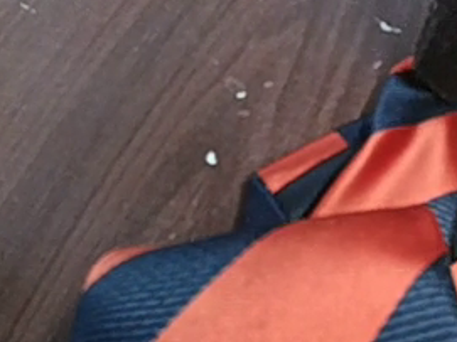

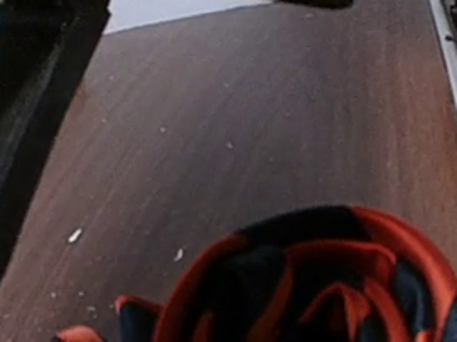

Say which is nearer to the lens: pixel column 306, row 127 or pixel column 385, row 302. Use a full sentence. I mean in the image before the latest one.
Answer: Between pixel column 306, row 127 and pixel column 385, row 302, the lens is nearest to pixel column 385, row 302.
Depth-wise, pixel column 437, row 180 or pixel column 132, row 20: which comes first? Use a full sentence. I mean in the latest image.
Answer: Between pixel column 437, row 180 and pixel column 132, row 20, the one that comes first in depth is pixel column 437, row 180.
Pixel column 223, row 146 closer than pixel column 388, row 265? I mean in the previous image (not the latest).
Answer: No.
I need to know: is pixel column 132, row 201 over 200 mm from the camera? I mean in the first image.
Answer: No.
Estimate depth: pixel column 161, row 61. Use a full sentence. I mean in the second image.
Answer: Along the camera's viewing axis, pixel column 161, row 61 is 465 mm out.
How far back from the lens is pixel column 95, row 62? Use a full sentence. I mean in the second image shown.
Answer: Pixel column 95, row 62 lies at roughly 520 mm from the camera.
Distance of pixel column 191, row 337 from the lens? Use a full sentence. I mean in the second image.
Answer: Along the camera's viewing axis, pixel column 191, row 337 is 82 mm out.
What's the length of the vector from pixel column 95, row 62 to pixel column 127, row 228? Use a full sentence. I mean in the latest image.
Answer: The estimated distance from pixel column 127, row 228 to pixel column 95, row 62 is 300 mm.
